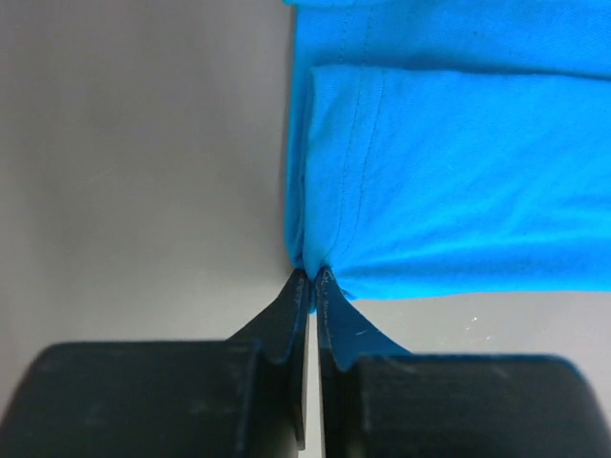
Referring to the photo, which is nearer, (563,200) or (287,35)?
(287,35)

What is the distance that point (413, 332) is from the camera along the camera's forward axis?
0.613ft

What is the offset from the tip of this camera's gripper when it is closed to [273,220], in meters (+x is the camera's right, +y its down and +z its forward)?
(-0.014, -0.022, -0.013)

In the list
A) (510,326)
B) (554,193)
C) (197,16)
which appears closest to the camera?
(197,16)

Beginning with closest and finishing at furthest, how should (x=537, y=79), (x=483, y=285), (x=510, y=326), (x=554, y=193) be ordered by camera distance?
(x=537, y=79)
(x=554, y=193)
(x=483, y=285)
(x=510, y=326)

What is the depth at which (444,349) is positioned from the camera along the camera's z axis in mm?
200

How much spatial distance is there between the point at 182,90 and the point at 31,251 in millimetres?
79

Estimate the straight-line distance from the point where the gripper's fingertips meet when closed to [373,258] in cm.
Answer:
2.6

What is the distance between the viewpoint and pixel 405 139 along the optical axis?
0.415 ft

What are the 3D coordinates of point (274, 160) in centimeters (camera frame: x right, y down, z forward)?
(-1.2, -2.3, 12.3)

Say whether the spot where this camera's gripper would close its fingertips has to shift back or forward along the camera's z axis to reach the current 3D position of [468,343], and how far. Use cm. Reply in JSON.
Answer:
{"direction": "forward", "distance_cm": 5.2}

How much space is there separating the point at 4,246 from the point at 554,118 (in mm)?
193

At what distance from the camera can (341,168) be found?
0.130 meters

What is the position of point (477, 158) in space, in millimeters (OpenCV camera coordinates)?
(60, -25, 132)

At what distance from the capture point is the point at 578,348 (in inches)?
8.79

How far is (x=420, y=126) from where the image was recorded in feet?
0.410

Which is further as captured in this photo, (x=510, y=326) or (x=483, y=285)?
(x=510, y=326)

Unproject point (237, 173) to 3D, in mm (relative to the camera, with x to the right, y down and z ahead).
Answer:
(-24, -19, 123)

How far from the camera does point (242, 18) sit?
9.9 cm

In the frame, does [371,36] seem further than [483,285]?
No

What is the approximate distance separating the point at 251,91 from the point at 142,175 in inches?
1.73

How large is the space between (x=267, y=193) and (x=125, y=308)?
0.076 metres

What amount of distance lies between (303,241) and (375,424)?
11.5 cm

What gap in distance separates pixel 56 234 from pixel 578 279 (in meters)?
0.221

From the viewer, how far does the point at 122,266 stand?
13.6 cm

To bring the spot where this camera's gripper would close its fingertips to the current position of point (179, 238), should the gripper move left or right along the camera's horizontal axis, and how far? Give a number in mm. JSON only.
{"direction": "left", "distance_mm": 48}

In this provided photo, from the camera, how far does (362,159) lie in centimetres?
13.0
